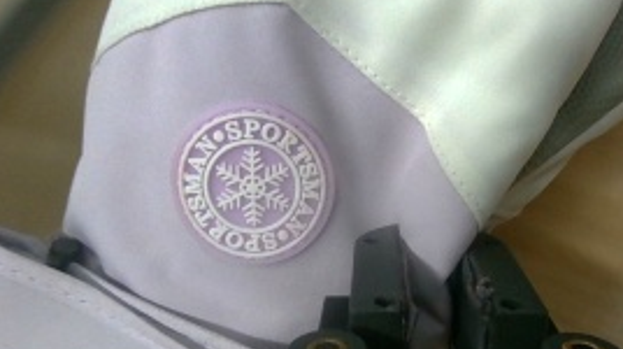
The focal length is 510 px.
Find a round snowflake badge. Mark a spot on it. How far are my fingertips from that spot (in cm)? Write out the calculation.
Where the fingertips would meet: pixel (415, 287), depth ≈ 11.2 cm
Round snowflake badge: pixel (254, 184), depth ≈ 9.7 cm
Ahead = object depth - fingertip depth = 9.7 - 11.2 = -1.5 cm
Right of the fingertips ≈ -3.2 cm
Down from the fingertips ≈ -2.1 cm
Total distance = √(ahead² + right² + down²) = √((-1.5)² + (-3.2)² + (-2.1)²) = 4.1 cm
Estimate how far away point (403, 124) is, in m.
0.096
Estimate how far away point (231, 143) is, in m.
0.095
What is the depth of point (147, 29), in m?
0.092
